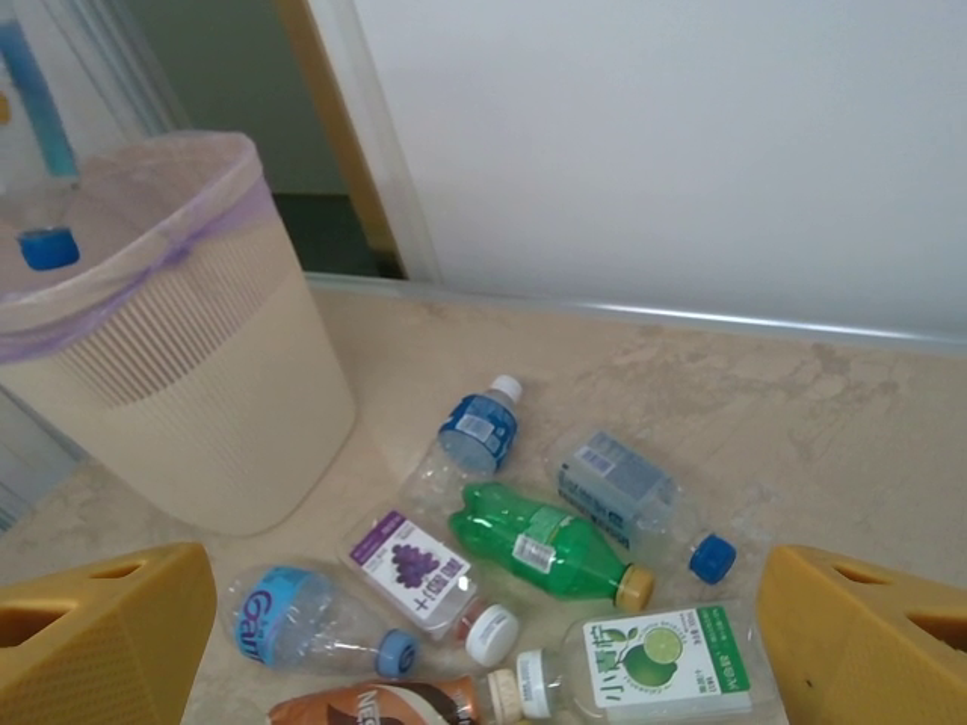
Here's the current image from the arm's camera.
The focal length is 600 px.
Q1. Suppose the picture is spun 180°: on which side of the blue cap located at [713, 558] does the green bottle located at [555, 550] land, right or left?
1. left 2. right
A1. 2

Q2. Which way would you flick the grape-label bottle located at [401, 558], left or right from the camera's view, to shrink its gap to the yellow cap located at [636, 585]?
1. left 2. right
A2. 2

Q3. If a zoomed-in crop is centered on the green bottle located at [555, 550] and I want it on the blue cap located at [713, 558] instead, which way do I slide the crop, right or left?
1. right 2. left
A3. 1

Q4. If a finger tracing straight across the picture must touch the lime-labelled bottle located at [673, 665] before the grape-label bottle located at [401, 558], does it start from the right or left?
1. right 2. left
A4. 1

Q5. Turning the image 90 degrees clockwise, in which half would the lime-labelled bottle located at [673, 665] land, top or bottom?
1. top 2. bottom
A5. 2

